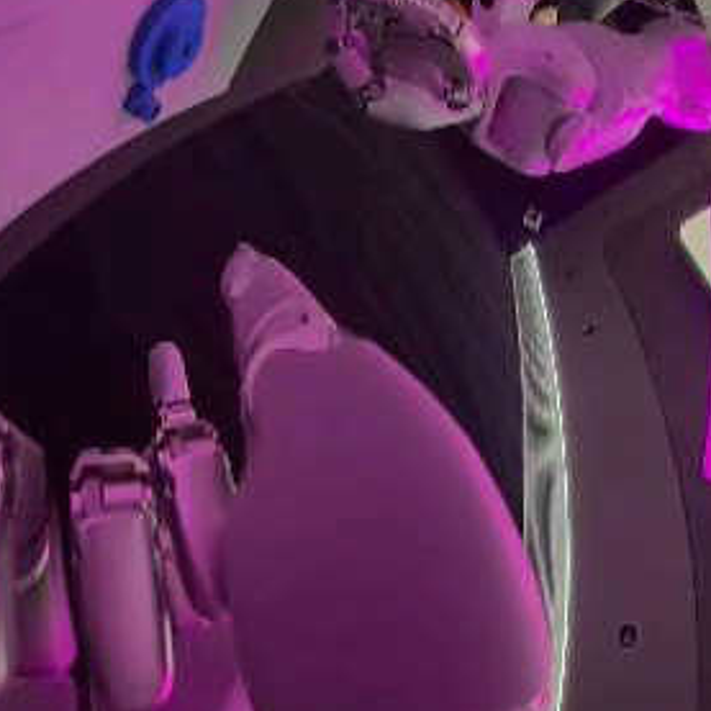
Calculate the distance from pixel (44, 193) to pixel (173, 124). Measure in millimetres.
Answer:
about 174 millimetres
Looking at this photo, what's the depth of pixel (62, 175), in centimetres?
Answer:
about 17.1 centimetres
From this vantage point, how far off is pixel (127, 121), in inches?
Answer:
about 8.1 inches
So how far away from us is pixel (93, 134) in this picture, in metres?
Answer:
about 0.177 metres
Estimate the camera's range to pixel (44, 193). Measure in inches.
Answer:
about 6.8 inches
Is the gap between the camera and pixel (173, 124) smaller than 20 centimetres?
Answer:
no
